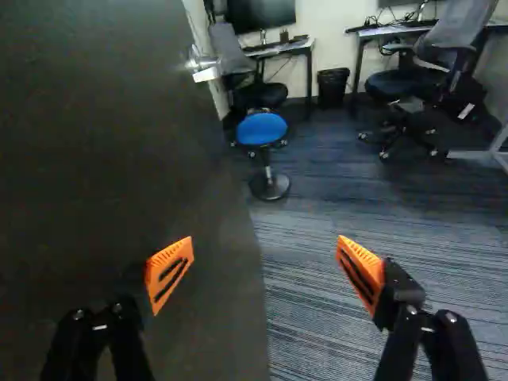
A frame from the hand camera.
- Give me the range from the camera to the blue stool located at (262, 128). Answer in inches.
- 44.7 in.
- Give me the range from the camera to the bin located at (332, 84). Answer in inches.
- 89.2 in.
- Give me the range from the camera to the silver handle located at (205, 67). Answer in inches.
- 13.0 in.
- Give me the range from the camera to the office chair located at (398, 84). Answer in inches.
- 52.6 in.
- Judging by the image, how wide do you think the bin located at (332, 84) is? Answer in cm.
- 32.4 cm.
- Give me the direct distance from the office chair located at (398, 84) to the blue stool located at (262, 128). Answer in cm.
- 106.6 cm.
